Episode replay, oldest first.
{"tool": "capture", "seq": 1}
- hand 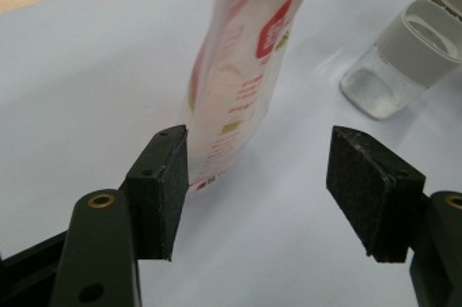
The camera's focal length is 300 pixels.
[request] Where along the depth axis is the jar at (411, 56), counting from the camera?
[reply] around 0.271 m
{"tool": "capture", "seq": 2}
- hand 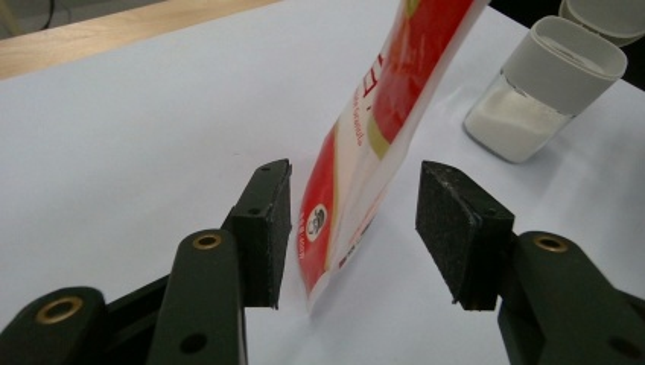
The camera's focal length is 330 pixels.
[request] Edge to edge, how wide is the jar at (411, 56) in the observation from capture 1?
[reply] around 0.069 m
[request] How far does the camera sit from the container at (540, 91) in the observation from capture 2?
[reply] around 0.258 m
